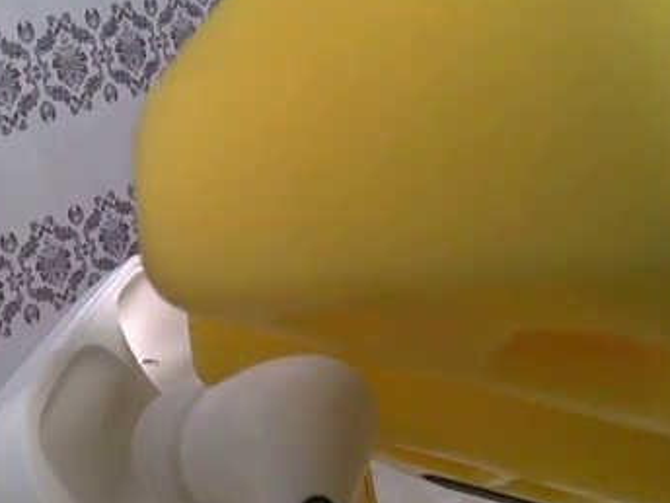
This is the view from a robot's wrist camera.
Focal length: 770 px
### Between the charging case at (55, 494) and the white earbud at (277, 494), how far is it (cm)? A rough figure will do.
roughly 2 centimeters

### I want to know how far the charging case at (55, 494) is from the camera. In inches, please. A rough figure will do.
Depth: 2 inches.

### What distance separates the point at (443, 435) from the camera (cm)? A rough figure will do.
I'd say 8 centimeters.

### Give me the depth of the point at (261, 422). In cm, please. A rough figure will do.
6 centimeters or so.

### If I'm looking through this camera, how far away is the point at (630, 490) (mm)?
Around 74 millimeters.

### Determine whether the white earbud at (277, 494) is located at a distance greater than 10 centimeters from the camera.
Nope.

